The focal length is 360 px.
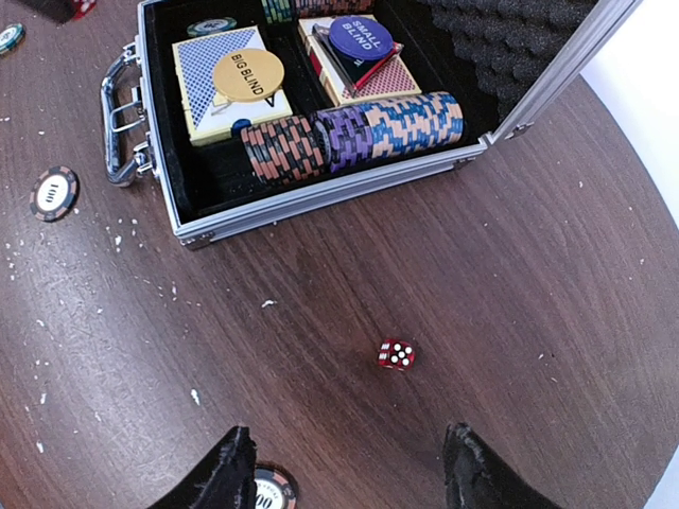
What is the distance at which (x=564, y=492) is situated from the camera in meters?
0.20

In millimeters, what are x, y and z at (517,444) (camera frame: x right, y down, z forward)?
(121, 135, 208)

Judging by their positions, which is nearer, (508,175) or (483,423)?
(483,423)

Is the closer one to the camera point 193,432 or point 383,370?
point 193,432

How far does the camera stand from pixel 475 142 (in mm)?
228

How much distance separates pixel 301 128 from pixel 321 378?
0.456ft

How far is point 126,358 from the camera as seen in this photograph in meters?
0.17

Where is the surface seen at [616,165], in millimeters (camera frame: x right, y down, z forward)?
(304, -97, 315)

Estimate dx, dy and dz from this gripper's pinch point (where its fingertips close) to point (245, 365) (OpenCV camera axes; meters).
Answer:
(-0.057, 0.008, 0.097)

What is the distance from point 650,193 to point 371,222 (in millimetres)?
370

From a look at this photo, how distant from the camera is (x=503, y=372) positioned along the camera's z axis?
221 mm

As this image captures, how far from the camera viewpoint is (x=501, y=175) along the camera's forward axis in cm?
26.5

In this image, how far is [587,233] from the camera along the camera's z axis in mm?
273

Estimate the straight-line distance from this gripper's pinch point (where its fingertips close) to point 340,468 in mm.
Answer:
115

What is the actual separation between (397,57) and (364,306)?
0.18 m

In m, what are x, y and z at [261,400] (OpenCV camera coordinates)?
(-0.046, 0.082, 0.186)

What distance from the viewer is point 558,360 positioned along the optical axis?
233 mm

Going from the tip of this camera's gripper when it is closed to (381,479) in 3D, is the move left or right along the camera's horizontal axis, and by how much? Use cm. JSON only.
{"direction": "right", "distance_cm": 2.0}

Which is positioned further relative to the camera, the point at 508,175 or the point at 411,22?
the point at 508,175

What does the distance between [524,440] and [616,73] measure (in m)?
0.42

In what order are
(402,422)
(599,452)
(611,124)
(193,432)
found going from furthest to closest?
1. (611,124)
2. (599,452)
3. (402,422)
4. (193,432)

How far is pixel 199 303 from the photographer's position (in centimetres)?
19.3

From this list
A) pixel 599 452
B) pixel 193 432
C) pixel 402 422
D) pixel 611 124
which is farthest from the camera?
pixel 611 124

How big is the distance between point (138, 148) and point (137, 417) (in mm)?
154

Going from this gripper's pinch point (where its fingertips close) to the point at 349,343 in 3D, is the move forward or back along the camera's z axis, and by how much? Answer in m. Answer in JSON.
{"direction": "forward", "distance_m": 0.113}

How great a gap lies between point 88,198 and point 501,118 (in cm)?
28.0

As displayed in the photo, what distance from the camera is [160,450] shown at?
16.4 centimetres
